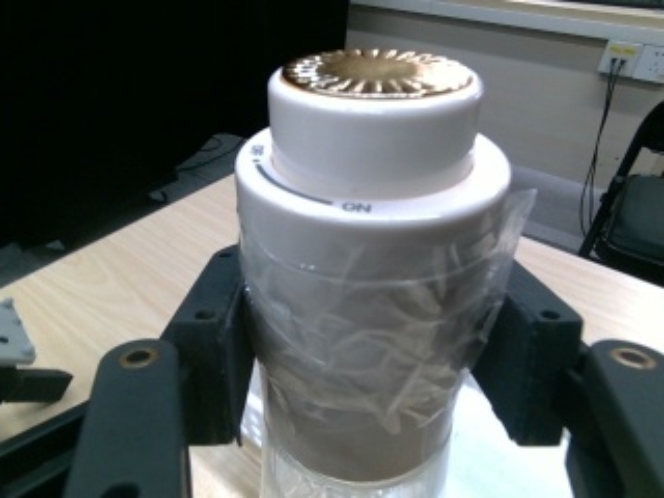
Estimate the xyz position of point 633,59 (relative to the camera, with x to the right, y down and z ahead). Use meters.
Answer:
(0.834, -0.526, 1.262)

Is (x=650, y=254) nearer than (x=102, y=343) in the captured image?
No

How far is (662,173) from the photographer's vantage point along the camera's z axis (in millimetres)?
1349

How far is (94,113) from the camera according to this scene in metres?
1.221

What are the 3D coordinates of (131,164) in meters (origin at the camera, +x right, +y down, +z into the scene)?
(-0.620, -0.260, 1.375)

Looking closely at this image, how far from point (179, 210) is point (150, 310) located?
0.565 feet

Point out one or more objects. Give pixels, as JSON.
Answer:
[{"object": "white lid", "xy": [374, 146]}, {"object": "jar", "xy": [368, 312]}]

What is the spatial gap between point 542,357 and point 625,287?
0.476 metres

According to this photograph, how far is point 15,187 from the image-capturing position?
3.820 ft

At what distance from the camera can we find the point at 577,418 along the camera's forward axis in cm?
6.9

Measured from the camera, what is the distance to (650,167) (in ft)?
4.491

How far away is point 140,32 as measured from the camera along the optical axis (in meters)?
1.217

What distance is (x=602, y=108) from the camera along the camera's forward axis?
1.371m

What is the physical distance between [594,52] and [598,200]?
0.457m

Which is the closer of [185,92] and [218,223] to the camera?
[218,223]

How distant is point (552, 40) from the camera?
136.6cm

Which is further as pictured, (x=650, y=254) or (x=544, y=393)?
(x=650, y=254)

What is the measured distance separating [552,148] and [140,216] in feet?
4.772
